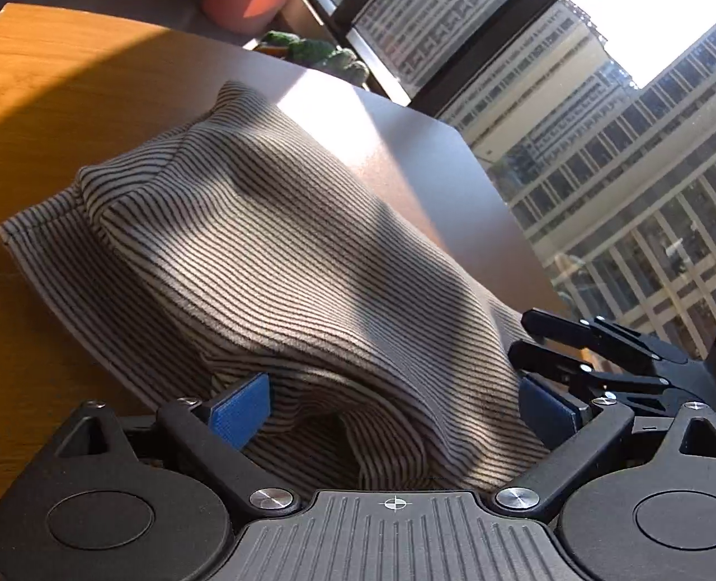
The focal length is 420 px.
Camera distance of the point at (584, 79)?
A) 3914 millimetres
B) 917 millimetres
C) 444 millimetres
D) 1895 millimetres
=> B)
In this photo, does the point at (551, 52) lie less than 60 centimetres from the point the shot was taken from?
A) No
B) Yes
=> A)
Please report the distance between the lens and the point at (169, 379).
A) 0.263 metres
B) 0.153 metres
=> B)
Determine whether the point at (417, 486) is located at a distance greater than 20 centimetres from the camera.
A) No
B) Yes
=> A)
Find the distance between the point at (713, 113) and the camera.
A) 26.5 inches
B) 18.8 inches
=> A)
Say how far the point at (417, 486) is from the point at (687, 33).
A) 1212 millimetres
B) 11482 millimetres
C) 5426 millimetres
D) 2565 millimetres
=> A)
